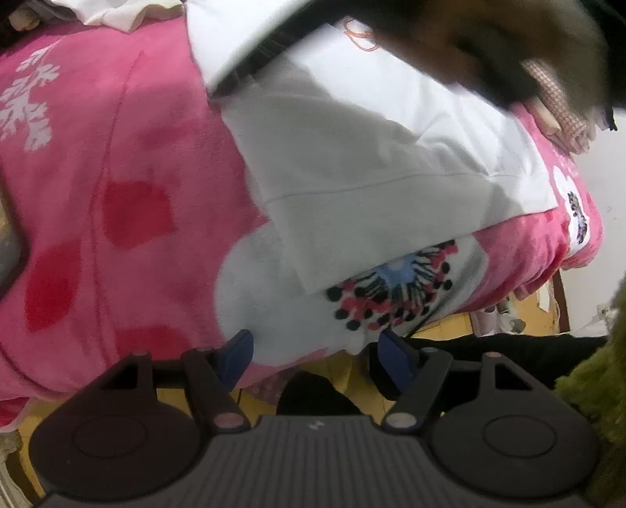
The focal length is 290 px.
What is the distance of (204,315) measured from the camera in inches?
6.94

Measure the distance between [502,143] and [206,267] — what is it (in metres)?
0.42

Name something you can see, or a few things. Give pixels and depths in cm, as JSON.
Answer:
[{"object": "white garment", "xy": [371, 164], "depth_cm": 22.8}, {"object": "pink blanket", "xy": [117, 176], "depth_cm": 15.6}]

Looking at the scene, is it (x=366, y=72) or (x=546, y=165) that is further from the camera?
(x=546, y=165)

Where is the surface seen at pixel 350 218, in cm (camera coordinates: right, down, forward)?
(2.7, -4.3, 21.2)

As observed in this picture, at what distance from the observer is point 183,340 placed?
17.0 cm

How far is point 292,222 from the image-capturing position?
7.69 inches

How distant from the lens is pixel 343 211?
21.0 centimetres

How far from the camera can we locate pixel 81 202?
142mm

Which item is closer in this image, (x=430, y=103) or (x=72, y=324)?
(x=72, y=324)

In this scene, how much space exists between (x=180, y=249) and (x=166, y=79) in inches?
6.08

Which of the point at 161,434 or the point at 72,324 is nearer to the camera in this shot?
the point at 161,434

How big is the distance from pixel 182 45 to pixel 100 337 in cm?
26.4

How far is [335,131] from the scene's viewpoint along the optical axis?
222 millimetres

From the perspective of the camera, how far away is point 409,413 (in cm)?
6.5

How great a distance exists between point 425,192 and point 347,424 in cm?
23.0

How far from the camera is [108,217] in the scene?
149 millimetres

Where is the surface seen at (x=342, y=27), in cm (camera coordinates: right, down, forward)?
(3.9, -32.5, 28.2)
